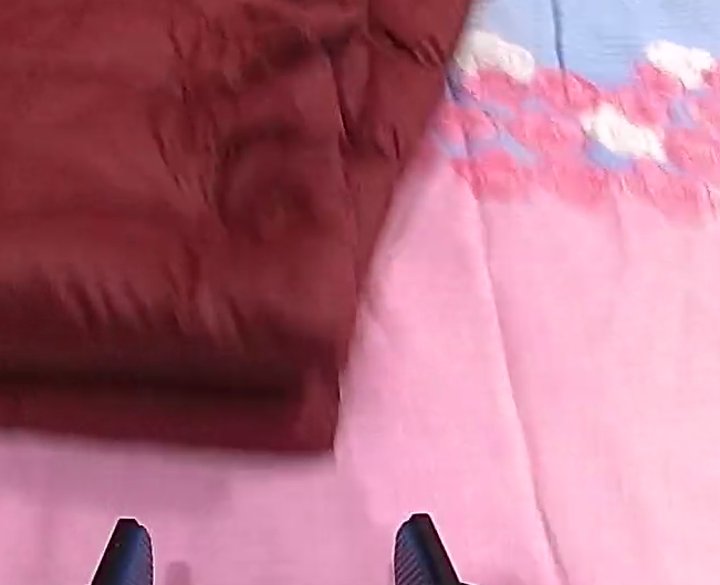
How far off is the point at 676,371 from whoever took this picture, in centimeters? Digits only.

17.3

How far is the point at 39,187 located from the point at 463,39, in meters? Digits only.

0.218

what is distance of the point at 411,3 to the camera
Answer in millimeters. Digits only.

229

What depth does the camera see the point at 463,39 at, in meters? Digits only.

0.297

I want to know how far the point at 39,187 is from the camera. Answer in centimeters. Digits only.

14.0

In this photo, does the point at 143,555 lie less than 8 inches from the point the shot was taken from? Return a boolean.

True

